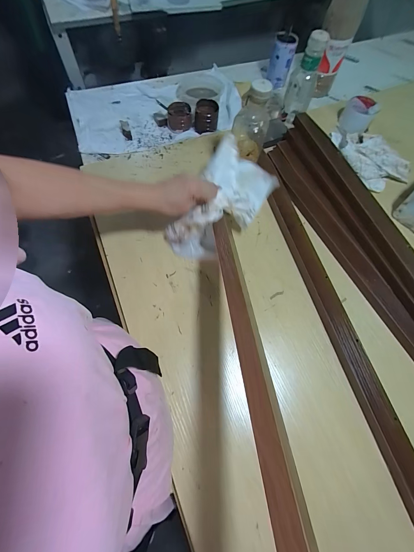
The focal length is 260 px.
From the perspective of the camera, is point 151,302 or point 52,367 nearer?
point 52,367

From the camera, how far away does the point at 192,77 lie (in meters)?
0.777

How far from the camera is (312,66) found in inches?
22.88

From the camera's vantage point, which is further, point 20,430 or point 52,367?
point 52,367

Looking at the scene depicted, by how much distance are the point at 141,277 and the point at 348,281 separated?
0.423 metres

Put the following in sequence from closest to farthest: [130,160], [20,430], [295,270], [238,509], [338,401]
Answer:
[20,430] → [238,509] → [338,401] → [295,270] → [130,160]

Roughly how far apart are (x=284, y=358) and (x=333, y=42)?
0.815 meters

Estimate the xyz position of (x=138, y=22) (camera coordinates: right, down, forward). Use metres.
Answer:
(-0.252, -0.940, 0.933)

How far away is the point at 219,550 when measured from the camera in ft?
1.189

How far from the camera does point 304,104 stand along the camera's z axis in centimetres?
67.4

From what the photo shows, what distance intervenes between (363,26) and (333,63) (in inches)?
28.87

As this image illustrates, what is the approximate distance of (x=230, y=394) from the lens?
1.465 feet

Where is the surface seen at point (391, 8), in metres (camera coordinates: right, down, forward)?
(0.773, -1.120, 1.077)

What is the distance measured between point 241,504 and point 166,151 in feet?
2.393

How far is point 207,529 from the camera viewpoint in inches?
14.63

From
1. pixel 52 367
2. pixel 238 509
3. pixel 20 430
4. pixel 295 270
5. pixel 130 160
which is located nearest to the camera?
pixel 20 430

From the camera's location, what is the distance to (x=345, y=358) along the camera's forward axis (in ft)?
1.518

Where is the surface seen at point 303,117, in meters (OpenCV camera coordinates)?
(0.232, -0.384, 0.619)

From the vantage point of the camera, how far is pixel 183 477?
0.395 metres

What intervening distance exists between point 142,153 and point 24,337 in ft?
1.944

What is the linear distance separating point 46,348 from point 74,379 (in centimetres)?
3.2

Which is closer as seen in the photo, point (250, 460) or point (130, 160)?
point (250, 460)

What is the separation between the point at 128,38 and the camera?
0.992 m
